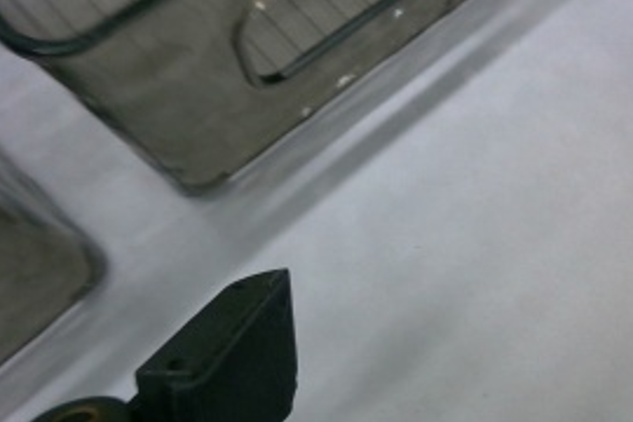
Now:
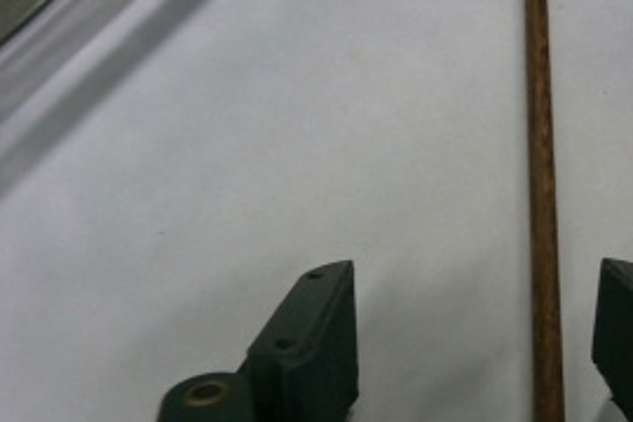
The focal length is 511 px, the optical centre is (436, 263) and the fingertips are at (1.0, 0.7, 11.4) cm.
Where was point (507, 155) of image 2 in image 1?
out of view
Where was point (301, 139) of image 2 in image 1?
[521, 193]
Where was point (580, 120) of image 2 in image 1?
out of view
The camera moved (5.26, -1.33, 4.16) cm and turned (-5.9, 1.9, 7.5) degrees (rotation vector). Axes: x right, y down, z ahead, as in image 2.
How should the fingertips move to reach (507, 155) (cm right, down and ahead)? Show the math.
Match in image 1: out of view, so can't triangulate
Depth by eye ≈ 13.3 cm
Right of the camera = (x - centre x) · depth / focal length = (507 - 436) · 13.3 / 511 = 1.8 cm
Down from the camera = (y - centre y) · depth / focal length = (155 - 263) · 13.3 / 511 = -2.8 cm
Offset = (right, down, depth) - fingertips = (1.8, -2.8, 13.3) - (1.0, 0.7, 11.4) = (0.8, -3.5, 1.9) cm
Would the fingertips close on that exact spot? no
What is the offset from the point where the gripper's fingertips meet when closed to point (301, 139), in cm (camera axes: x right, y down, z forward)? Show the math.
Match in image 1: (521, 193)
Lens distortion: small
With the camera's turn undone = (521, 193) rotated by (5.9, -1.9, -7.5) degrees = (492, 129)
Disparity in x = 492 - 301 = 191 px
Pixels from centre = 492 - 436 = 56 px
Depth = (focal length · move right - pixels from centre · move ahead) / disparity = (511 · 5.26 - 56 · 4.16) / 191 = (2687.86 - 232.96) / 191 = 2454.9 / 191 = 12.9 cm
Right of the camera = (x - centre x) · depth / focal length = (301 - 436) · 12.9 / 511 = -3.4 cm
Down from the camera = (y - centre y) · depth / focal length = (139 - 263) · 12.9 / 511 = -3.1 cm
Offset = (right, down, depth) - fingertips = (-3.4, -3.1, 12.9) - (1.0, 0.7, 11.4) = (-4.4, -3.8, 1.5) cm
Would the fingertips close on that exact spot? no
